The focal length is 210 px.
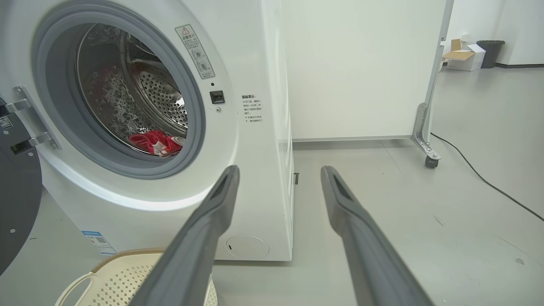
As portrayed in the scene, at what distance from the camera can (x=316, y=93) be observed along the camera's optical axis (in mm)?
827

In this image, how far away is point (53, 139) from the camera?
39.0 centimetres

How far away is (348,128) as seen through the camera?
90.2 cm

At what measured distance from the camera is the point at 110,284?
17.20 inches

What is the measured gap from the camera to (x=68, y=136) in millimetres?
385

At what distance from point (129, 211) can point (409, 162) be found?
0.981 m

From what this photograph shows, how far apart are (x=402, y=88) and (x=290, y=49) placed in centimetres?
44.7

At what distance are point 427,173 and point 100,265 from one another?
1.036 metres

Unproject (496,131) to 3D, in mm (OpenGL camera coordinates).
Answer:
(1120, 178, -993)

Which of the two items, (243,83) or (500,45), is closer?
(243,83)

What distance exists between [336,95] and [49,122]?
83.1 centimetres

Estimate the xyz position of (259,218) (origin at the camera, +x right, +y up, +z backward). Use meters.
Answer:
(-0.027, -0.107, -0.441)

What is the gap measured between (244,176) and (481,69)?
290.5 cm

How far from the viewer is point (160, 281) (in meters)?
0.054

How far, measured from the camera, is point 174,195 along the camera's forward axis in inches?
17.28

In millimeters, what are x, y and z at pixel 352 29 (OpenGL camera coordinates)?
(271, 462, -688)

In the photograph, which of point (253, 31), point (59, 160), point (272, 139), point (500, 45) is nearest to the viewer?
point (253, 31)

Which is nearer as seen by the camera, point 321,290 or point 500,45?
point 321,290

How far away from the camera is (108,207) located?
0.455 metres

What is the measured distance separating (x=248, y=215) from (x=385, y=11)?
75.1 centimetres

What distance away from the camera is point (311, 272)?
51.4 cm

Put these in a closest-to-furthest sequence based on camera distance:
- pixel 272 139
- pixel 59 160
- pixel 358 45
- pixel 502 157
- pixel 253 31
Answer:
pixel 253 31, pixel 272 139, pixel 59 160, pixel 358 45, pixel 502 157

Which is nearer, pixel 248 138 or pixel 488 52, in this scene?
pixel 248 138
